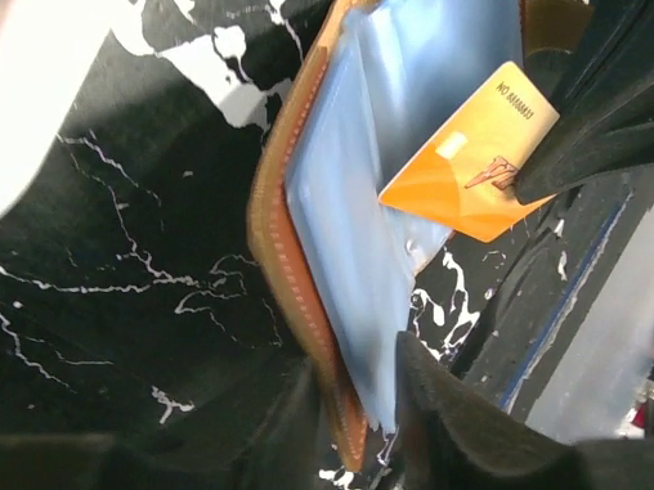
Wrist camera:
Estimate depth: the orange credit card at (465, 157).
The depth is 17.5 centimeters.
If you measured from the camera, would the surface at (527, 14) or the surface at (301, 473) be closer?
The surface at (301, 473) is the nearer one.
Estimate the distance that separates the surface at (97, 432) and the surface at (255, 311).
My estimate is 5.1 centimeters.
